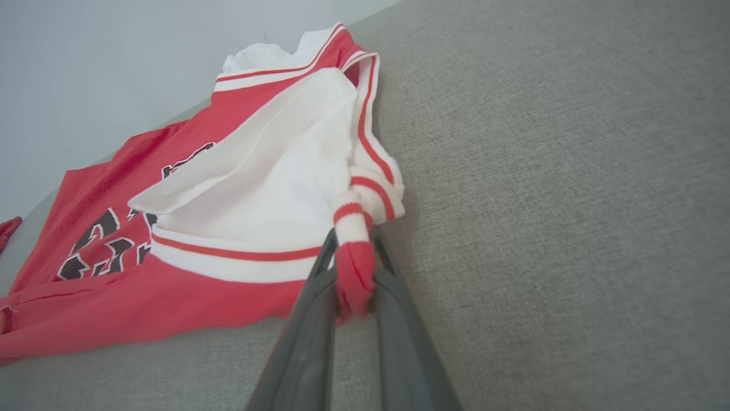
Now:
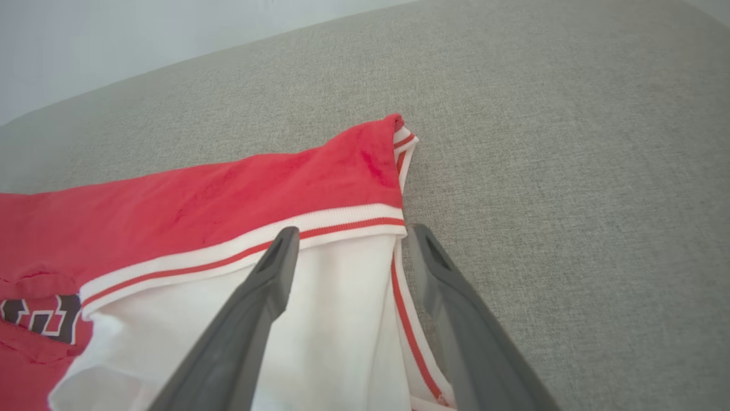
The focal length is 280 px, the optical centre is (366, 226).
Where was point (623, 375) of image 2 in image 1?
[660, 278]
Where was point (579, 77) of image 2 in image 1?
[557, 15]
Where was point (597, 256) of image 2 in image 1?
[603, 163]
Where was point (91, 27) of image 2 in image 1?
[120, 93]
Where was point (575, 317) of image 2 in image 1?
[590, 227]
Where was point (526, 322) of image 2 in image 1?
[534, 242]
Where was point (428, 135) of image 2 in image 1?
[412, 97]
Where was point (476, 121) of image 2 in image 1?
[457, 75]
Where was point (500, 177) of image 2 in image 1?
[487, 116]
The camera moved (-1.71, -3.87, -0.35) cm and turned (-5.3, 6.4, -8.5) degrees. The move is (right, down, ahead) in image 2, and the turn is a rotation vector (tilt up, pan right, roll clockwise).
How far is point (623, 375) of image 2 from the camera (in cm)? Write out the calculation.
In image 1: (660, 278)
Lens distortion: too large to triangulate
Estimated depth ≈ 11.1 cm
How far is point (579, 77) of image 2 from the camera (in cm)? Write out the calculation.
In image 1: (557, 15)
Lens distortion: too large to triangulate
Estimated depth ≈ 18.9 cm
